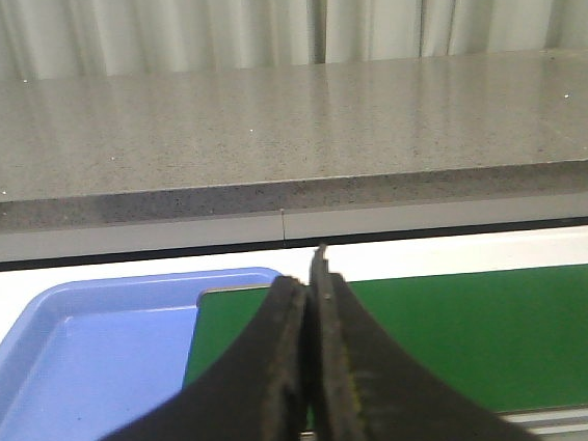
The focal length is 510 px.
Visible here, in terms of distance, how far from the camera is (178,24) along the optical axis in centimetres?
107.5

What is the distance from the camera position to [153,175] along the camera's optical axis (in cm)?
63.3

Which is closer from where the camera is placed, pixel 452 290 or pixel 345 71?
pixel 452 290

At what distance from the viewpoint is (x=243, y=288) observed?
1.509 feet

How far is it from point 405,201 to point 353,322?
53.9 cm

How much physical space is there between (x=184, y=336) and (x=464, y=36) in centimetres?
95.6

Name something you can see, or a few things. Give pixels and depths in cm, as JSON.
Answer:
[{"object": "blue tray", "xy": [89, 348], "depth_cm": 50.8}]

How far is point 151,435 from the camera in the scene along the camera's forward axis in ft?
0.209

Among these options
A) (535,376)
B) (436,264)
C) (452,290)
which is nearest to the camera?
(535,376)

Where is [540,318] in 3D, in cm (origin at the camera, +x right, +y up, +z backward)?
(19.2, -7.6, -40.0)

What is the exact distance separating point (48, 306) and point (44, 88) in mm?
717

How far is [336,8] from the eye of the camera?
3.575 ft

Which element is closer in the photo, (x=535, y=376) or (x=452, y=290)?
(x=535, y=376)

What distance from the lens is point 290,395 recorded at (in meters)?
0.082

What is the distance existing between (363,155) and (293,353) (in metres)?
0.578

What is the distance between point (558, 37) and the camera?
1173 millimetres

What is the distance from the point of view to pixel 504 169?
1.947 ft

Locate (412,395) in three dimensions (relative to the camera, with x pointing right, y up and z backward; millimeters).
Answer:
(16, -24, -70)
